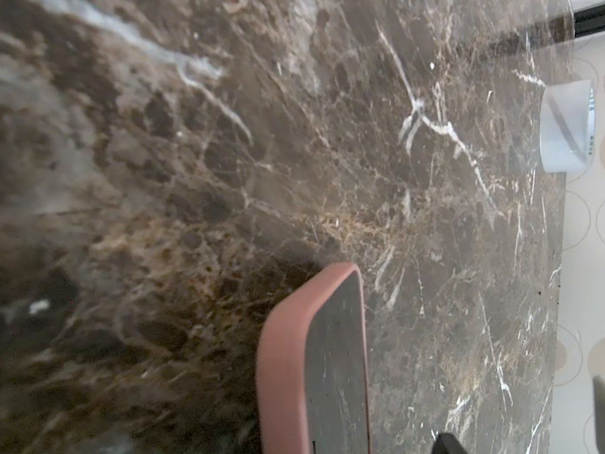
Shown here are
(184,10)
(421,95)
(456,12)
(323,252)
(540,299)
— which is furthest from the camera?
(540,299)

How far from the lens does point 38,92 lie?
0.08 m

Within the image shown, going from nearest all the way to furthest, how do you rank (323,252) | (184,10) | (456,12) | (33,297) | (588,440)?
(33,297)
(184,10)
(323,252)
(456,12)
(588,440)

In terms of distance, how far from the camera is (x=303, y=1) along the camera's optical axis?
0.427 ft

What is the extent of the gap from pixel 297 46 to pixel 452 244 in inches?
6.16

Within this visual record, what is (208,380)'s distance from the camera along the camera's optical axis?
105 mm

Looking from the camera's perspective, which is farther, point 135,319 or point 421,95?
point 421,95

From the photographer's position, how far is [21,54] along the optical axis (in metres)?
0.08

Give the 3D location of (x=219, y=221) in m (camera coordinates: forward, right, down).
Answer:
(0.107, -0.023, -0.001)

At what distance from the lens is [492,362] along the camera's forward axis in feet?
0.98

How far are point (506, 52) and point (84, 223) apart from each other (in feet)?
1.11

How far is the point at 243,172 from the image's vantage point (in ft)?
0.37

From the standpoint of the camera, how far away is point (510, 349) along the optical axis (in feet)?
1.13

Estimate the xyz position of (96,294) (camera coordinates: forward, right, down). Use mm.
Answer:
(85, -45, 14)

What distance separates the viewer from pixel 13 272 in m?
0.07

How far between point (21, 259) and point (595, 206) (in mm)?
761

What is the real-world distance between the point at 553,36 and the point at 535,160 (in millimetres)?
175

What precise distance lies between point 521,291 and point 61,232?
1.345 feet

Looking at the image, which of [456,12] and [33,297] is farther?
[456,12]

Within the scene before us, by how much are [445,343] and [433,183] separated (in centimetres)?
9.7

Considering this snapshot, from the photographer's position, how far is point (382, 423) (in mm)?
172

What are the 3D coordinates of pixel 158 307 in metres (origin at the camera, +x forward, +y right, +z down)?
(0.095, -0.035, 0.019)

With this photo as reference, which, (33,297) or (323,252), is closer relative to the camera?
(33,297)
